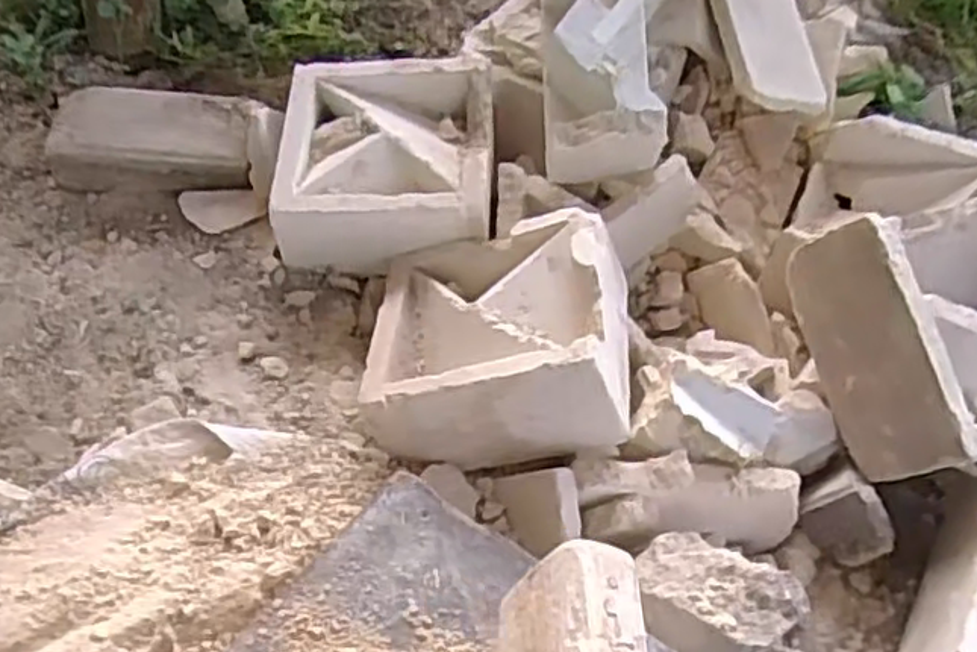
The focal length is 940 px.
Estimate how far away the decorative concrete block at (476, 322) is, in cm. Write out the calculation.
Edge pixels: (365, 362), (630, 362)
Actual size ≈ 22.9 cm
Size in the image = 630 - 365 = 265 px
Distance = focal length · actual size / size in the image = 940 · 22.9 / 265 = 81.2 cm
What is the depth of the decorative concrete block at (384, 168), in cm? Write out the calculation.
Edge pixels: (275, 165), (493, 165)
Actual size ≈ 21.3 cm
Size in the image = 493 - 275 = 218 px
Distance = focal length · actual size / size in the image = 940 · 21.3 / 218 = 91.8 cm
